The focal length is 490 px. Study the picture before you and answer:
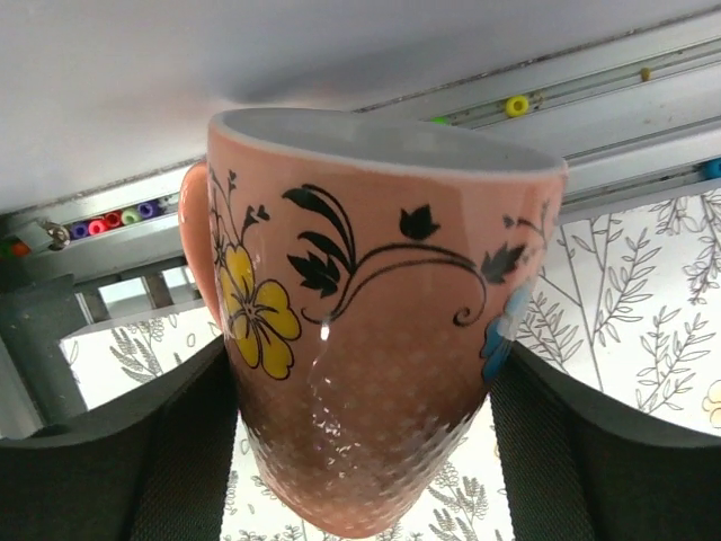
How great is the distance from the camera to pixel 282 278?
0.277 feet

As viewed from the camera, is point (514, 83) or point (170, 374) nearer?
point (170, 374)

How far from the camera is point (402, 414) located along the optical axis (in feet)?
0.310

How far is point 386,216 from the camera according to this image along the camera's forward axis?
75 millimetres

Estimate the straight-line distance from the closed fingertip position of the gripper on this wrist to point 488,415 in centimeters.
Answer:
6.1

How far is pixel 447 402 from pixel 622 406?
32 mm

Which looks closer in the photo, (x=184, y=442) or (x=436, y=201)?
(x=436, y=201)

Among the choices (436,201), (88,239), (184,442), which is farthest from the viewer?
(88,239)

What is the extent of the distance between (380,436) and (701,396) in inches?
5.30

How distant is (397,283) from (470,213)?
0.016 meters

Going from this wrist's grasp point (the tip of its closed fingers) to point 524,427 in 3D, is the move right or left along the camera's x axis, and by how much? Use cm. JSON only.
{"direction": "right", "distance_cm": 3.4}

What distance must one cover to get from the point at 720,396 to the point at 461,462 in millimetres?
95

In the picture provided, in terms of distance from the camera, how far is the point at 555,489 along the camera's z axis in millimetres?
89

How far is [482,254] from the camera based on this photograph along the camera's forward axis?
0.081 meters

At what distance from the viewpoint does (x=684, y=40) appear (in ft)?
0.572

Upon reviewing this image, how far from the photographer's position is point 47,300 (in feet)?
0.682

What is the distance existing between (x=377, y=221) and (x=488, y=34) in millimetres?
104

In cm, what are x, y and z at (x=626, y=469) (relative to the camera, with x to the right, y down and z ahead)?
(3.6, 2.7, 6.4)

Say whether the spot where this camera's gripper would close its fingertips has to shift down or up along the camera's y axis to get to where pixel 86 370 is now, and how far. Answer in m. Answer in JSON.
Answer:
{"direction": "down", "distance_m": 0.019}

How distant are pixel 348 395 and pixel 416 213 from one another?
0.038 m

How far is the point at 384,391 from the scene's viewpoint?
9.1 centimetres

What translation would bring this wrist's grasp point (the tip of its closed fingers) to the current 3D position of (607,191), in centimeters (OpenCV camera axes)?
(8.1, -4.8, 1.3)

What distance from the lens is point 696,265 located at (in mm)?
155

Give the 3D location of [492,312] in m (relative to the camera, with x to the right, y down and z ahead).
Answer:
(0.025, 0.008, 0.090)

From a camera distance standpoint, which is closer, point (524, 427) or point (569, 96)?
point (524, 427)

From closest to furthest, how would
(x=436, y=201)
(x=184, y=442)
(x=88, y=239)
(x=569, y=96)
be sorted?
1. (x=436, y=201)
2. (x=184, y=442)
3. (x=569, y=96)
4. (x=88, y=239)

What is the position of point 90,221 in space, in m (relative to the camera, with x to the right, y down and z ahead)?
(-0.127, -0.023, 0.232)
